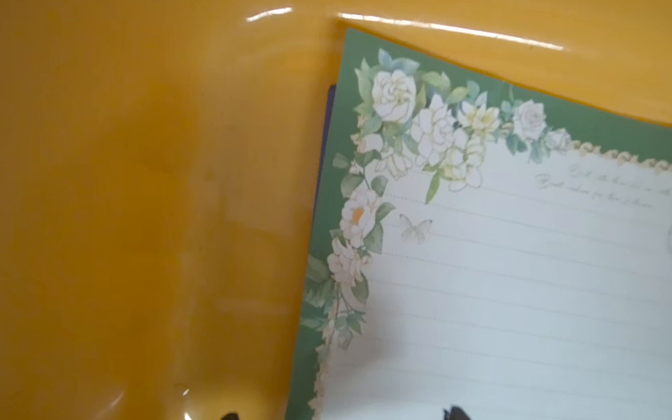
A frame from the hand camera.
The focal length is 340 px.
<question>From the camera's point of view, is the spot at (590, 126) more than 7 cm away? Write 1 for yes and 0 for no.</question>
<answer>1</answer>
